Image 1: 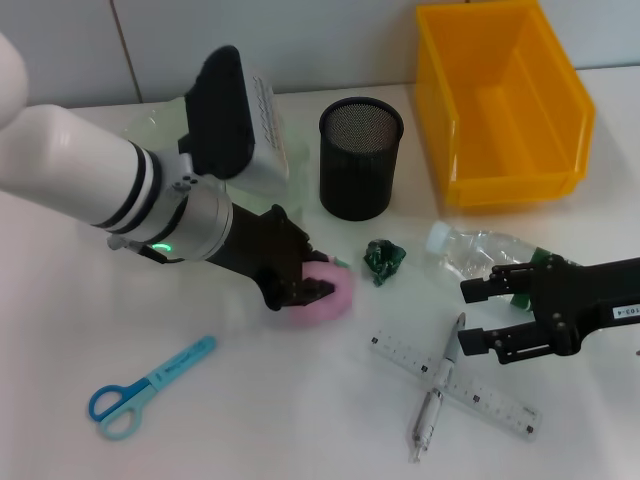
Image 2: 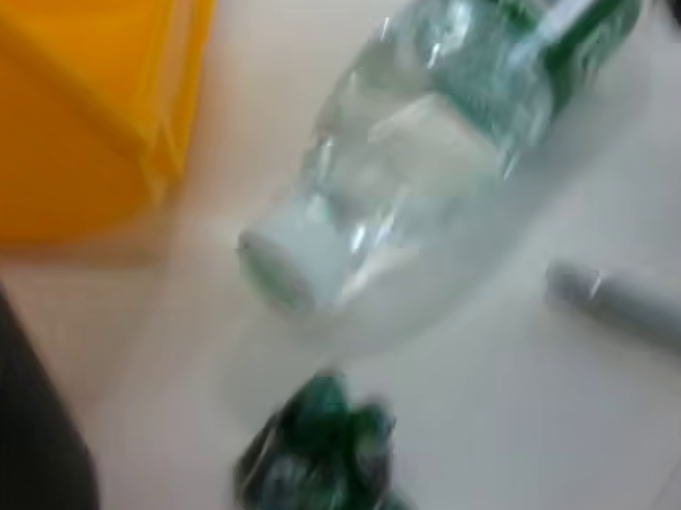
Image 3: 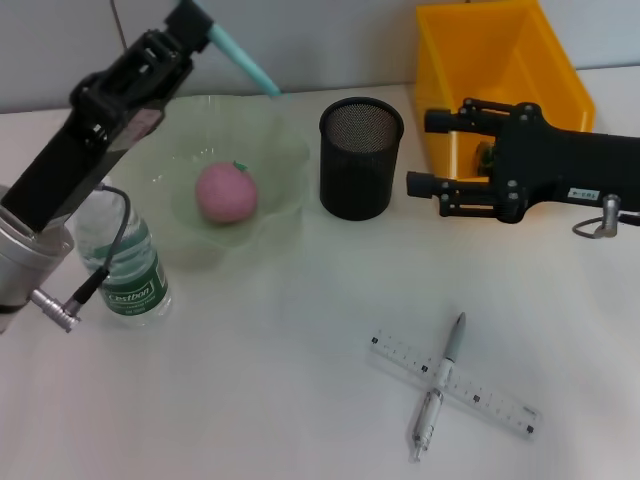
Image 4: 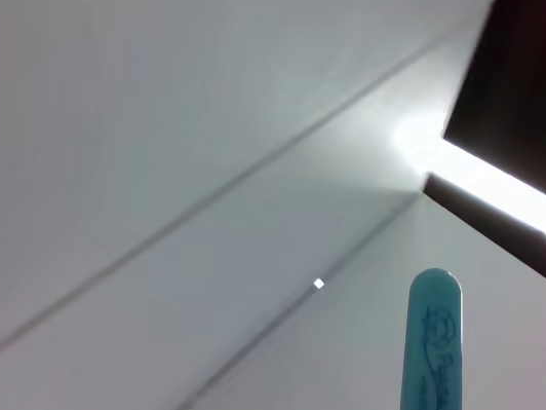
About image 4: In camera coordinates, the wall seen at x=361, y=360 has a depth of 99.0 centimeters.
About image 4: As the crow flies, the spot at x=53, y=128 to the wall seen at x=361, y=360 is 69.6 centimeters.
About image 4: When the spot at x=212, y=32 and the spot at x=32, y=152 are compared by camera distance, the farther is the spot at x=212, y=32.
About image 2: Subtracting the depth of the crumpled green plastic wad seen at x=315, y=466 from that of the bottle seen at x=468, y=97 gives 4.1 centimeters.
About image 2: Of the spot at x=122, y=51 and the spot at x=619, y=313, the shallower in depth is the spot at x=619, y=313.
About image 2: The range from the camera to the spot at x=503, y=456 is 27.5 centimeters.
